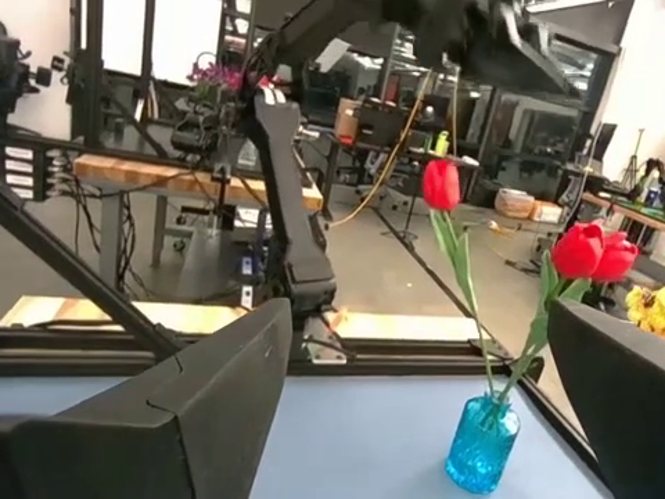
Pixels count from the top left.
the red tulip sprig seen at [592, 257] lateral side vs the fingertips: Right
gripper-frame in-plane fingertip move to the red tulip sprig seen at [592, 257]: Right: 14cm and down: 7cm
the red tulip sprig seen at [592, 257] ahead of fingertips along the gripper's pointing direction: 20cm
